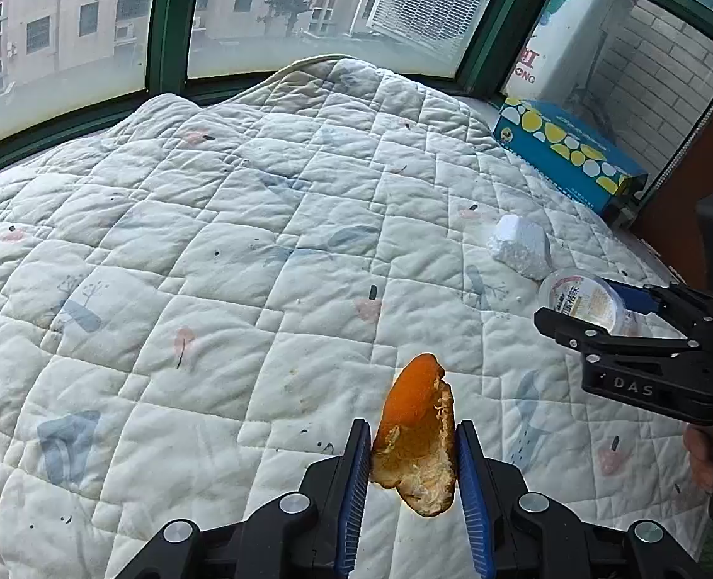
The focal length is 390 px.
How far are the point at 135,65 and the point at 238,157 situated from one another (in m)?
0.249

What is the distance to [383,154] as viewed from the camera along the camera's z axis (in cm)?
43.0

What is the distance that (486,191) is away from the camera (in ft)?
1.399

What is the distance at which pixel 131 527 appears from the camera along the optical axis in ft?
0.462

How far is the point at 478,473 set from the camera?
8.3 centimetres

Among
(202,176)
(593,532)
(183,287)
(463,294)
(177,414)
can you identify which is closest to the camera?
(593,532)

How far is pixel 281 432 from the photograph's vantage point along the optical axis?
0.196m

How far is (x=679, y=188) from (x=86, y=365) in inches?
27.45

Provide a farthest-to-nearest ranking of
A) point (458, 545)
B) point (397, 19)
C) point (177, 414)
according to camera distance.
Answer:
1. point (397, 19)
2. point (177, 414)
3. point (458, 545)

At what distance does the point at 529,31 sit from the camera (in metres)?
0.640

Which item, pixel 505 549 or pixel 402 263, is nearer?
pixel 505 549

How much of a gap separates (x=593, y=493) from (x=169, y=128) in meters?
0.502

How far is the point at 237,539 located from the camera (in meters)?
0.068

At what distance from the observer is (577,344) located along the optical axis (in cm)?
19.6

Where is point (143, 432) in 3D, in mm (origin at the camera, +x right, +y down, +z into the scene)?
(-117, 72, 176)

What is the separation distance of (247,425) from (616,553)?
0.182 meters

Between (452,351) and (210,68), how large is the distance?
1.653ft

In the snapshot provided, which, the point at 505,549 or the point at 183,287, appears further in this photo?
the point at 183,287

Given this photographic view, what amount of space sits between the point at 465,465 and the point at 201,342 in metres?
0.180

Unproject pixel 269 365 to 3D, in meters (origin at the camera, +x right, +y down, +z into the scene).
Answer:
(-0.052, 0.044, 0.222)

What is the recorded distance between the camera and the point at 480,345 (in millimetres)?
266

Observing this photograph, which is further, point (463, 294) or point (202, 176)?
point (202, 176)

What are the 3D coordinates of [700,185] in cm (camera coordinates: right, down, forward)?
(48.1, -17.2, 38.0)
